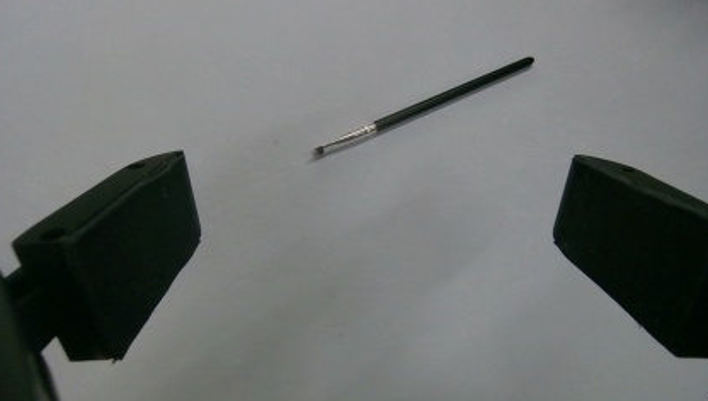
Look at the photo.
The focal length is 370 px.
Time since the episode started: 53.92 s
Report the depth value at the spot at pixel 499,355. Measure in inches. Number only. 5.9
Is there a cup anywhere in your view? No, there isn't a cup in view.
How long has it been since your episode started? It has been 53.92 s since the episode started.
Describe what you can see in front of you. A slim brush with a dark handle and a silver-coloured collar lies at an angle on a plain, pale grey surface. My two dark gripper fingers show at the left and right edges, open and holding nothing.
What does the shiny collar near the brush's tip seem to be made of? Silver-coloured metal
